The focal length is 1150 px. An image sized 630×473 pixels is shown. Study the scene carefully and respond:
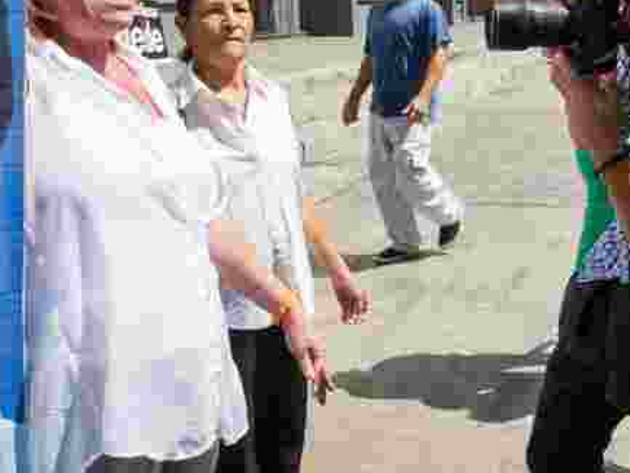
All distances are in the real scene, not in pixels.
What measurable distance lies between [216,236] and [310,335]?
1.26ft

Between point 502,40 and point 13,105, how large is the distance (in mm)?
1121

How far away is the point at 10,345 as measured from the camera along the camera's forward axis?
1537 mm

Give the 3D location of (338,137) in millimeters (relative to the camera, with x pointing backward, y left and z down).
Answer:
(-10671, -220, -914)

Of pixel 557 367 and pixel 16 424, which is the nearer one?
pixel 16 424

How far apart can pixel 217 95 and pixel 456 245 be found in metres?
4.28

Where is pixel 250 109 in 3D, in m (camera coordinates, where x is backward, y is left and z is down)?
(-2.90, 0.16, -0.32)

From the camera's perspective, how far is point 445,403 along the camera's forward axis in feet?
14.2

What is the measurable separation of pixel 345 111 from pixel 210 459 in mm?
5149

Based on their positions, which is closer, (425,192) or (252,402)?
(252,402)

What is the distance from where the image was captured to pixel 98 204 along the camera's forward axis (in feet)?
5.97

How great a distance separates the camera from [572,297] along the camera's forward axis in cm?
238

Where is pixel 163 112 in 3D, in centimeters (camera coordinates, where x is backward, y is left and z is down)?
(-210, 27, -22)

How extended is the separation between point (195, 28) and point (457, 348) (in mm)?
2469

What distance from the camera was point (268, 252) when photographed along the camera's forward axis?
2878 mm

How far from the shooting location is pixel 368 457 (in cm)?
389

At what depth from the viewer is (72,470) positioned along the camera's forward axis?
1.83 metres

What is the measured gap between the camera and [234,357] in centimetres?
290

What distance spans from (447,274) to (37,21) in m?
4.48

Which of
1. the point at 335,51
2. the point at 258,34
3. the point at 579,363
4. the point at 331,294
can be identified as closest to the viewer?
the point at 579,363

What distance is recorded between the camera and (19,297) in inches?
61.3

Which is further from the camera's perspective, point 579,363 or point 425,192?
point 425,192

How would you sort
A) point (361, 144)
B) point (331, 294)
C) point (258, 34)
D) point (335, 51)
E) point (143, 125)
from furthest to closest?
point (258, 34) → point (335, 51) → point (361, 144) → point (331, 294) → point (143, 125)
